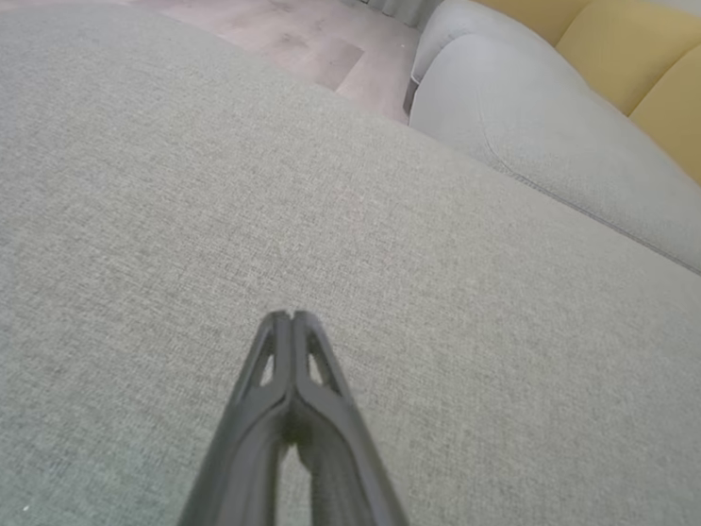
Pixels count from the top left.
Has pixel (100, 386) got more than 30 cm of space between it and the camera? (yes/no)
No.

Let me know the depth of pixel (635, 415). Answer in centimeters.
22.5

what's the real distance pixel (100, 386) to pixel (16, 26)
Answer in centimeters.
26.3

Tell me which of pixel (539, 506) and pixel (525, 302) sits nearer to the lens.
pixel (539, 506)

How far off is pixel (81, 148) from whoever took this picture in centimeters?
19.8

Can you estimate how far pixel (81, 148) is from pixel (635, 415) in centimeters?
28.3

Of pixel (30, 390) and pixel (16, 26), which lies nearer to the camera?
pixel (30, 390)

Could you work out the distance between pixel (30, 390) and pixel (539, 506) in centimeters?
17.3

